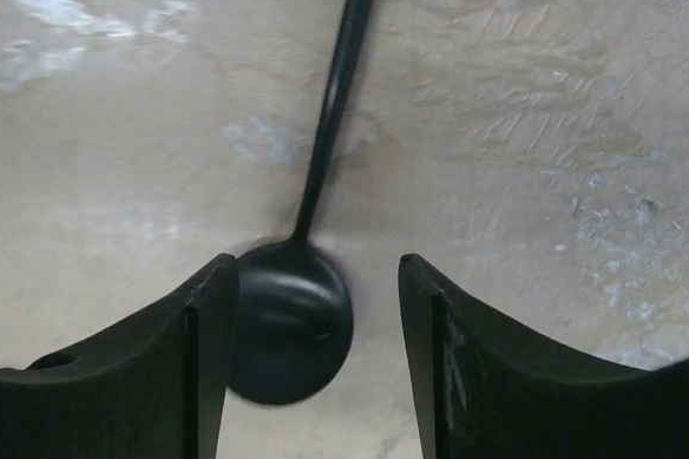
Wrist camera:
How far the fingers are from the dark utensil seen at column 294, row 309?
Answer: 0.026m.
